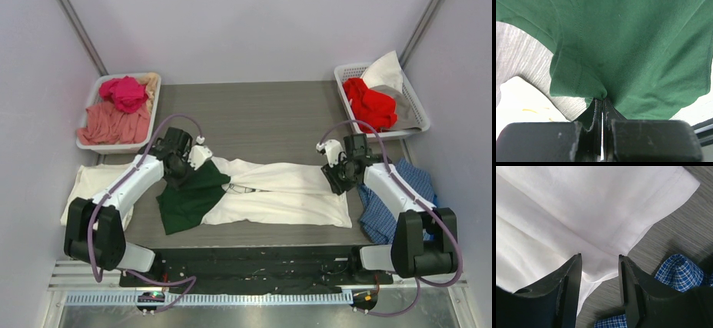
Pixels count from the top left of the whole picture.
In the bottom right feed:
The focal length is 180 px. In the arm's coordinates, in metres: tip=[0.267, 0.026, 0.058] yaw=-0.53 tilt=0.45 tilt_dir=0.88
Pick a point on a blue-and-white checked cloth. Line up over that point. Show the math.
Blue-and-white checked cloth: at (677, 272)
Where the gripper would land: (598, 240)
Error right in the image ≈ 0.079 m
Error up in the image ≈ -0.028 m
Image right, in the arm's axes = (cos(yaw), sin(yaw)) = (cos(-0.53), sin(-0.53)) = (0.863, -0.506)
Image up, in the arm's axes = (-sin(yaw), cos(yaw)) = (0.506, 0.863)
Move = error right × image right + error up × image up = 0.079 × (0.863, -0.506) + (-0.028) × (0.506, 0.863) = (0.054, -0.064) m
Target = tip + move = (0.267, 0.026) + (0.054, -0.064) = (0.321, -0.038) m
Distance to move = √(0.054² + (-0.064)²) = 0.084 m
Already lined up (within 0.02 m)? 0.084 ≥ 0.02, so no
